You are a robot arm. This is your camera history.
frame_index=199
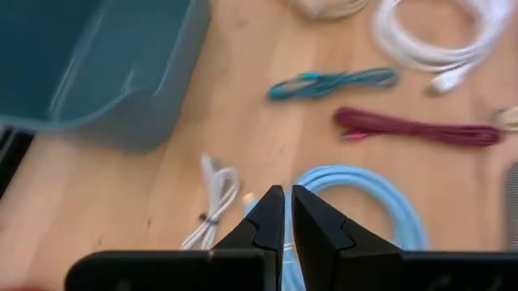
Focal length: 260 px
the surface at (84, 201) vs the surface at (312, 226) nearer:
The surface at (312, 226).
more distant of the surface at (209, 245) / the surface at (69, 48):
The surface at (69, 48).
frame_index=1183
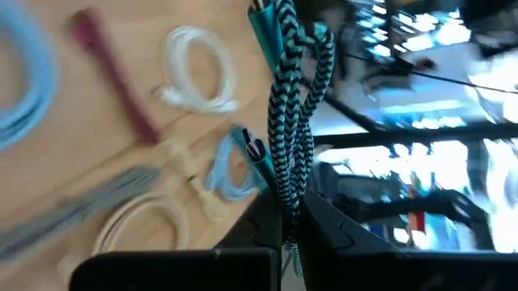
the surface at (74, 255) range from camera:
11 inches.
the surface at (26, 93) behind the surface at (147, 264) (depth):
8 inches.
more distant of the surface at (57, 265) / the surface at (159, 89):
The surface at (159, 89).
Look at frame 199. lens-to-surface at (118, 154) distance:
11 inches.
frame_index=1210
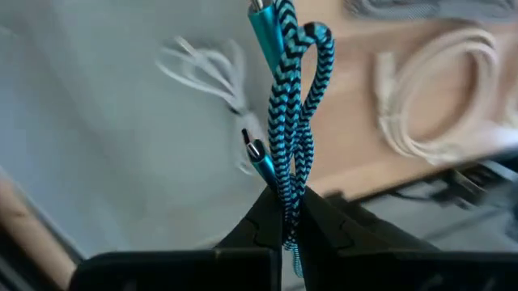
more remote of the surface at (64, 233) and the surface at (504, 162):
The surface at (504, 162).
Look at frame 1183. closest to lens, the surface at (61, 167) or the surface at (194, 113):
The surface at (61, 167).
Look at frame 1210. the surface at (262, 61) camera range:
8 inches.
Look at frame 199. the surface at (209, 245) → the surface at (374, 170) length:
7 inches.
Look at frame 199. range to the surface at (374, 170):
11 inches.
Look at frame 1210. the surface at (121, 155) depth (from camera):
8 inches.
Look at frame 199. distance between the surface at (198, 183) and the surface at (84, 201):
5 inches.
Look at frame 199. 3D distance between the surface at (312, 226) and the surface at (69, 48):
15 inches.
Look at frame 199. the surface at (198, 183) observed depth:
11 inches.
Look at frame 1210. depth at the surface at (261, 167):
3 inches.
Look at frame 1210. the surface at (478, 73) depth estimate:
11 inches.
